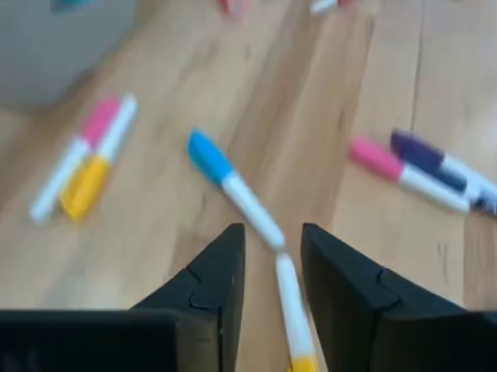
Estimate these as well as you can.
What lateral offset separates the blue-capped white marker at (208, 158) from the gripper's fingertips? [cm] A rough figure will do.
3 centimetres left, approximately.
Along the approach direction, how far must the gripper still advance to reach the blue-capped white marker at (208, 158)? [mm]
Around 110 millimetres to go.
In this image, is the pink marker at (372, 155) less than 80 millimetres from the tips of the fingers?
No.
